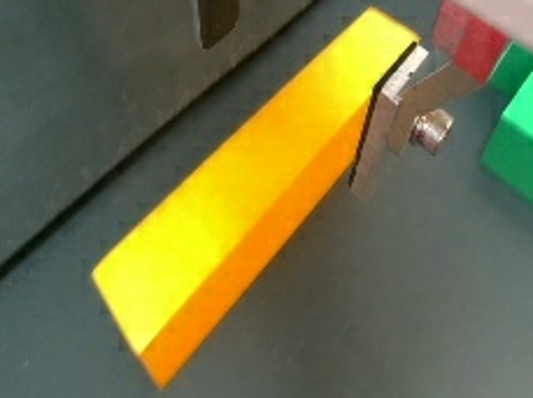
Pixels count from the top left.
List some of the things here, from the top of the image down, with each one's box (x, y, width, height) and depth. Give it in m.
1. red block: [433, 0, 74, 84]; 0.089 m
2. yellow rectangular block: [93, 9, 324, 377]; 0.149 m

